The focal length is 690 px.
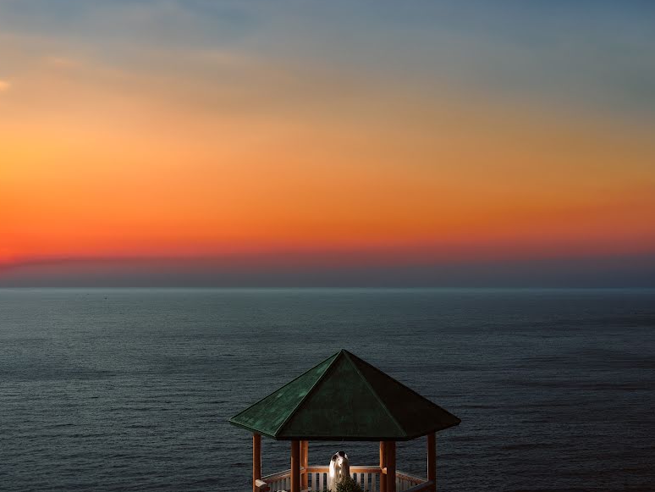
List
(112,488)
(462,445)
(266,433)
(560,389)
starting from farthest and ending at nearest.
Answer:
1. (560,389)
2. (462,445)
3. (112,488)
4. (266,433)

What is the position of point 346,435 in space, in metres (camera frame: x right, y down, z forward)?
(0.39, 3.87, 14.01)

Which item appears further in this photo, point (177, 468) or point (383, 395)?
point (177, 468)

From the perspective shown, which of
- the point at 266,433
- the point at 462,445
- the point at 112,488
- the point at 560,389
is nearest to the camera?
the point at 266,433

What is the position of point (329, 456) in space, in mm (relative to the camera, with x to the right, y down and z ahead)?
(135, 13542, 44087)

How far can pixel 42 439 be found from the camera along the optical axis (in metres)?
48.4

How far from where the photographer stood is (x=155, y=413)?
2254 inches

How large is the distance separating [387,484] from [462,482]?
2521 cm

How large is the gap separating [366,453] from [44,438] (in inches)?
906

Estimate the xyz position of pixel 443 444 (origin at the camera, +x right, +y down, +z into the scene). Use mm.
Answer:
(7886, 13531, 46888)

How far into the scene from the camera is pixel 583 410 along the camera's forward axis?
58299 mm

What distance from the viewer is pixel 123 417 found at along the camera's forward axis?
55.8 metres

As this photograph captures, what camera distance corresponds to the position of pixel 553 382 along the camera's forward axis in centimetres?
7350

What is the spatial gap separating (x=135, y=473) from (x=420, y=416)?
30162 mm

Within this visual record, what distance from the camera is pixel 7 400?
64.1m

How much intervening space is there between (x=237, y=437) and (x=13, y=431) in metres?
16.9

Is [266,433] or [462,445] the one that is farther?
[462,445]

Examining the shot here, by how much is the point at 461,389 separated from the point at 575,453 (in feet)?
82.0

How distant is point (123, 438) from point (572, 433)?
32.2 metres

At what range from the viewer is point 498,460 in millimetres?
42644

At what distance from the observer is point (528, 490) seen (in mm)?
36893

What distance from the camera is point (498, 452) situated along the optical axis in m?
44.1

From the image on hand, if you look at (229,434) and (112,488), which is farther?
(229,434)
